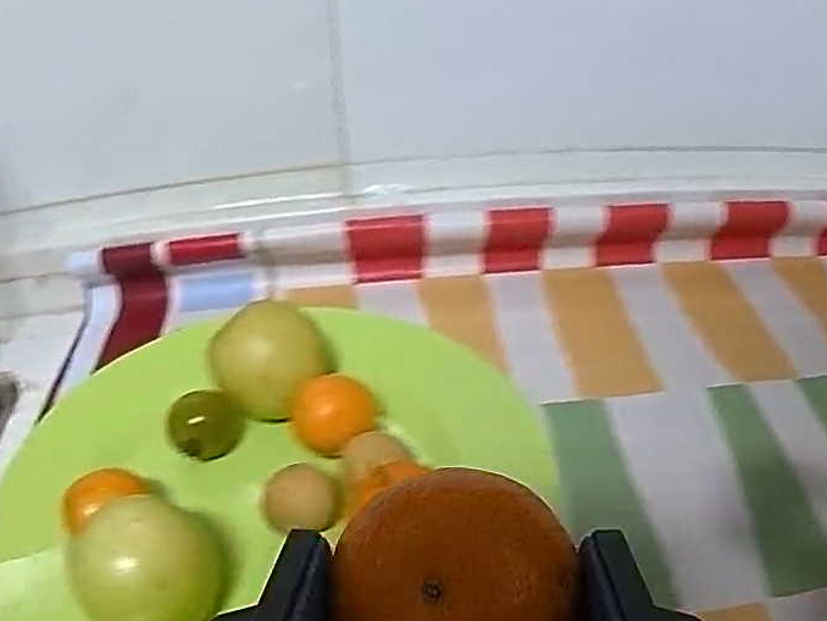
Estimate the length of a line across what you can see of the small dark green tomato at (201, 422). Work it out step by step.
Physical size: about 3.2 cm
Opposite edges: (170, 407), (240, 442)
Apparent size = sqrt((240 - 170)^2 + (442 - 407)^2) = 78 px
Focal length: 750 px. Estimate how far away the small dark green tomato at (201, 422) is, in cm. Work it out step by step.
Depth = focal length * physical size / apparent size = 750 * 3.2 / 78 = 30.8 cm
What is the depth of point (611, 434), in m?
0.311
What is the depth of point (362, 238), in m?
0.387
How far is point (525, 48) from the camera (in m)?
0.360
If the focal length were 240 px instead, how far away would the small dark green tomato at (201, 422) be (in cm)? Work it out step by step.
Depth = focal length * physical size / apparent size = 240 * 3.2 / 78 = 9.8 cm
